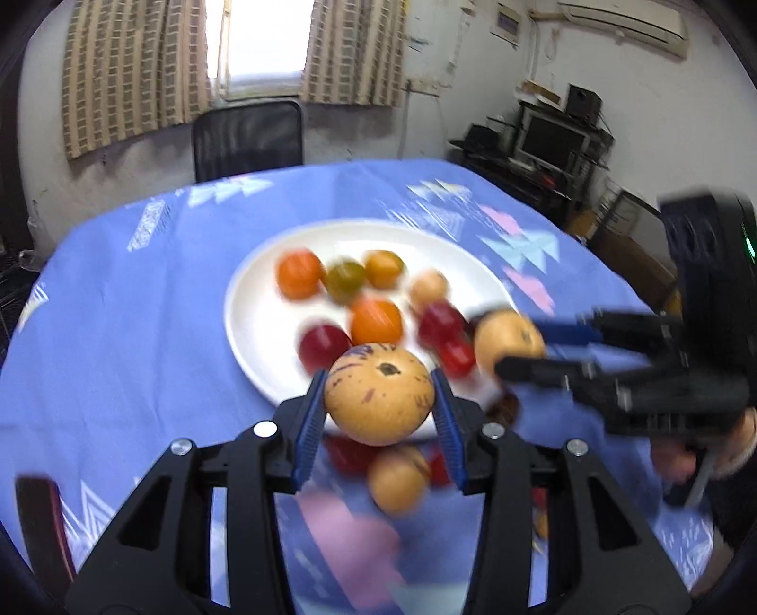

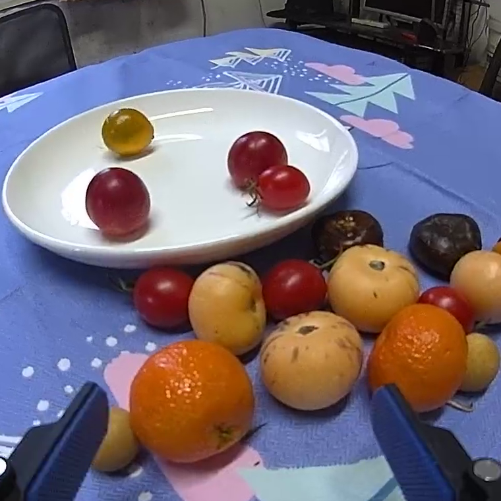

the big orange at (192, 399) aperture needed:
45 mm
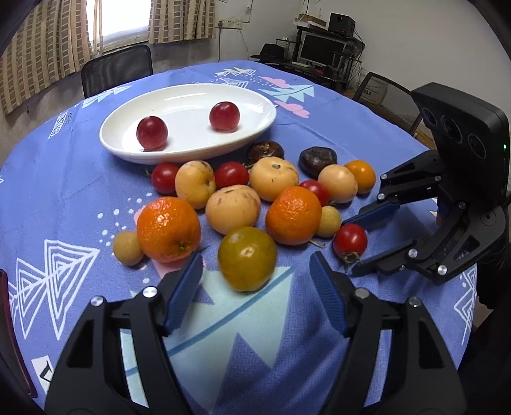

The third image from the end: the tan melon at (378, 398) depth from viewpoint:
92 mm
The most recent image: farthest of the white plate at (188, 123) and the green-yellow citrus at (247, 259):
the white plate
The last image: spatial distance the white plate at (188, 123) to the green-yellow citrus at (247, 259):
231 mm
